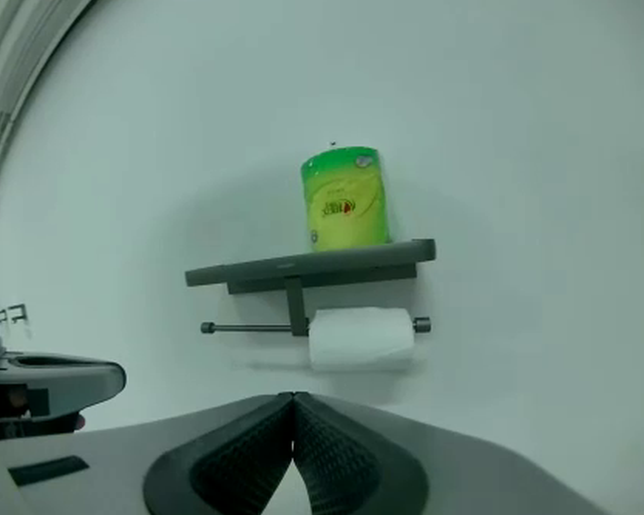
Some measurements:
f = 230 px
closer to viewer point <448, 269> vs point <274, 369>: point <448, 269>
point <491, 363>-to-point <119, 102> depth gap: 5 in
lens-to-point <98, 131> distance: 17 in
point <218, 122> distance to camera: 14 in
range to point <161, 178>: 15 in
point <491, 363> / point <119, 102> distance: 37 in
